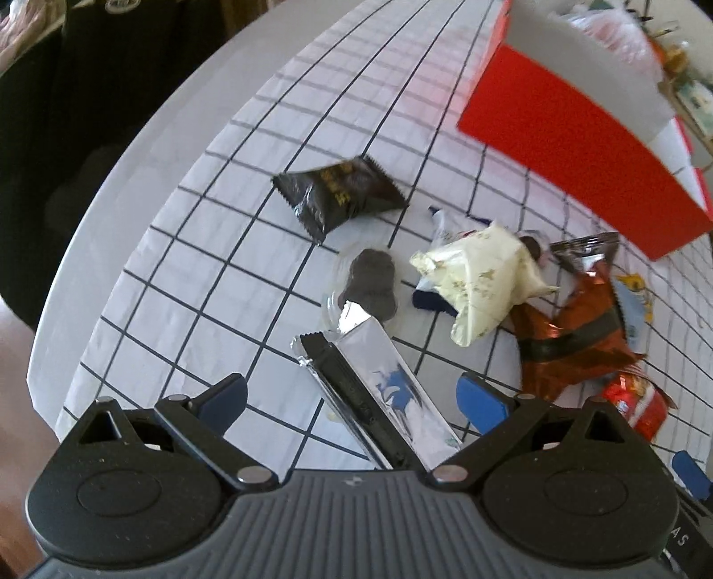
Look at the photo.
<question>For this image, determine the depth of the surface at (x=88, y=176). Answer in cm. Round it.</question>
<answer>Around 37 cm.</answer>
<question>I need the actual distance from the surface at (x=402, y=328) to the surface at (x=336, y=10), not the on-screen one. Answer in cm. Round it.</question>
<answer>Around 42 cm.</answer>
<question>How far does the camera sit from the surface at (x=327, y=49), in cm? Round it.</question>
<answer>Around 29 cm.</answer>
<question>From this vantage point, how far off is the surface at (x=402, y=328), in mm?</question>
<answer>Around 209 mm.</answer>
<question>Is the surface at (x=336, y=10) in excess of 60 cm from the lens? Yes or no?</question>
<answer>No.</answer>
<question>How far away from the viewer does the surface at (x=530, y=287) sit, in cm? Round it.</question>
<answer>Around 18 cm.</answer>
